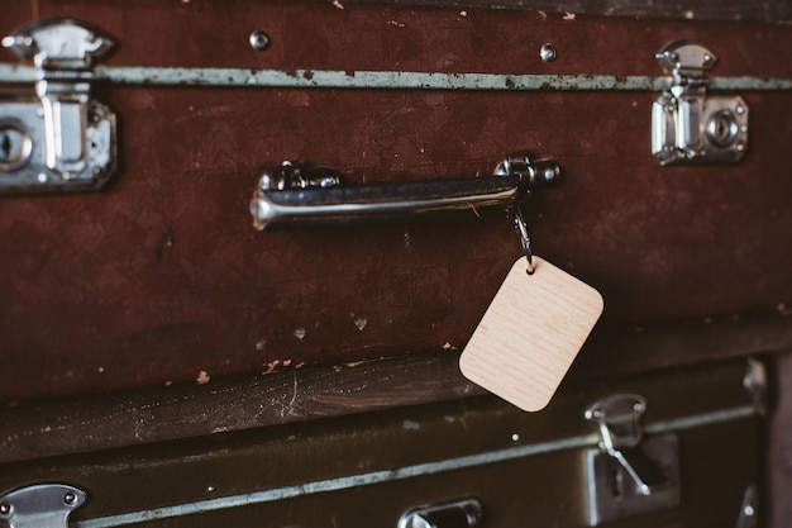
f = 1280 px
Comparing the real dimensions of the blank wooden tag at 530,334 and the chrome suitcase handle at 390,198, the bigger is the chrome suitcase handle.
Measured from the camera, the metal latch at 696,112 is 59cm away.
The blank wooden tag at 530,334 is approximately 4cm in width.
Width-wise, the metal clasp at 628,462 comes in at 4cm.
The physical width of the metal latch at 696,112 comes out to 4cm.
